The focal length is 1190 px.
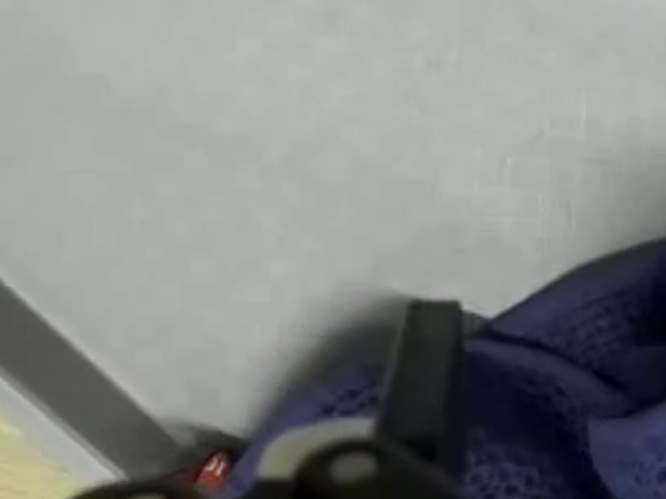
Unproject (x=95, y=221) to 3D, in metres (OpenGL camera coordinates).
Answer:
(-0.059, 0.007, -0.325)

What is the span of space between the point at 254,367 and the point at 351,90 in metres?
0.086

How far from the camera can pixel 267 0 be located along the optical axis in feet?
0.940

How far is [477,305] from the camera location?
31.1 centimetres

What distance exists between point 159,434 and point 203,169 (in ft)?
0.273

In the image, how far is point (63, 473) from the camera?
0.370 metres

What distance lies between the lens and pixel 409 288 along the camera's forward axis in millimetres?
314

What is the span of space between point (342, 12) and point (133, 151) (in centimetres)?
6.7

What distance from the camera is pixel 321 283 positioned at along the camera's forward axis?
0.319m

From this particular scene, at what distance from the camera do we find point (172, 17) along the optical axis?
29.4cm

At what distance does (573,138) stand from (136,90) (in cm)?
10.7

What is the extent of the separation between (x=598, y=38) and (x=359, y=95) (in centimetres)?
6.0

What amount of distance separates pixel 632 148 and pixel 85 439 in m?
0.167

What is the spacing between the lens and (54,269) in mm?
335

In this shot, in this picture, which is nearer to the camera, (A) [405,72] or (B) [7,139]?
(A) [405,72]

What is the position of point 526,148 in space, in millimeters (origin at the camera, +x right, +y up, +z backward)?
(47, 25, -288)

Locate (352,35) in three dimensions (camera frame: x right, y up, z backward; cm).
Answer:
(0.5, 5.1, -28.5)

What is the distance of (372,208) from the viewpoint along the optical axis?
30.5cm

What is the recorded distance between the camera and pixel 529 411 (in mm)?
306
